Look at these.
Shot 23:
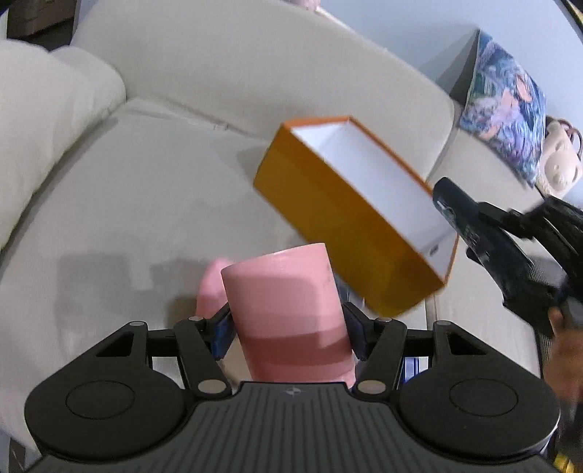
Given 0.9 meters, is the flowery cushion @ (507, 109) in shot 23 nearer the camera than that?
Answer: yep
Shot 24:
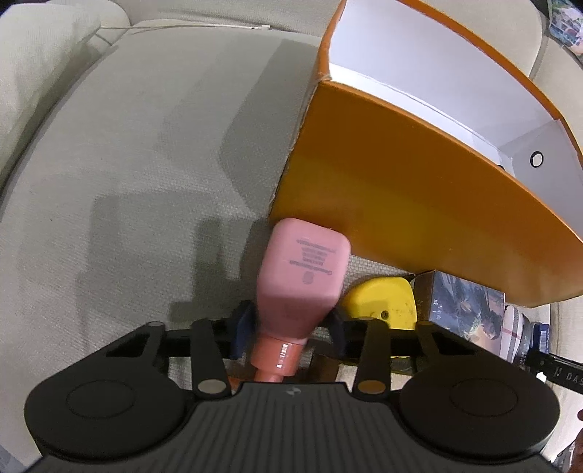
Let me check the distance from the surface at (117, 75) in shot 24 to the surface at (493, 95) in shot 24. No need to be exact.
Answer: 0.44 meters
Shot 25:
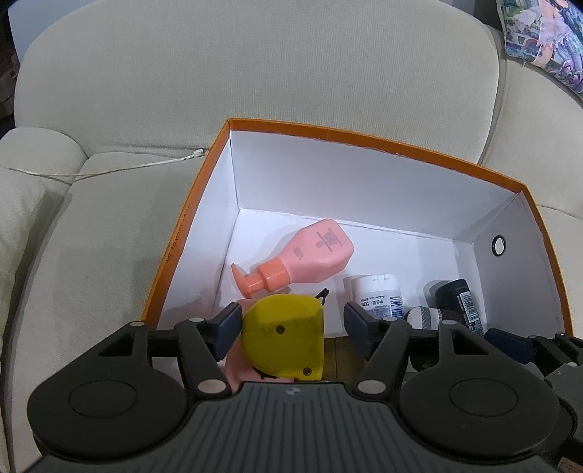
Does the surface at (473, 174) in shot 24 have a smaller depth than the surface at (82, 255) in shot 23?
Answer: yep
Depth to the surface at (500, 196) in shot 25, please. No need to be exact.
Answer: 0.21 meters
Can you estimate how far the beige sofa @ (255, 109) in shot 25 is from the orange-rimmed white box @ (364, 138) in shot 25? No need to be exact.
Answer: 0.21 meters
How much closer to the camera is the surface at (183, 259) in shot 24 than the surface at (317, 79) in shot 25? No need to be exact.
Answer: 0.16 meters
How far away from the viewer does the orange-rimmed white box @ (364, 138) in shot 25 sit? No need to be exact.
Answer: 0.19 meters
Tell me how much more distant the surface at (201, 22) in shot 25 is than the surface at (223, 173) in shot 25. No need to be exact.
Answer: 0.05 meters
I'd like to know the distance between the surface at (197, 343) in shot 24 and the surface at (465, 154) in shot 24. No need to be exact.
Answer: 0.12 meters
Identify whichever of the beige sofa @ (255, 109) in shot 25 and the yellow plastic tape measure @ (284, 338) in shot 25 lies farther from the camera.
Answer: the beige sofa
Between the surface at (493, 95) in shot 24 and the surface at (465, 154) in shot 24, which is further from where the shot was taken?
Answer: the surface at (493, 95) in shot 24
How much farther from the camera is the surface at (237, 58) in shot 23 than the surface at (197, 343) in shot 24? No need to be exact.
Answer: 0.37 meters
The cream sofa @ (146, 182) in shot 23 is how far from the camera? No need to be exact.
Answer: 0.35 meters
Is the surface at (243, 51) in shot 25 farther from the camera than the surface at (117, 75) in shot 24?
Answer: yep
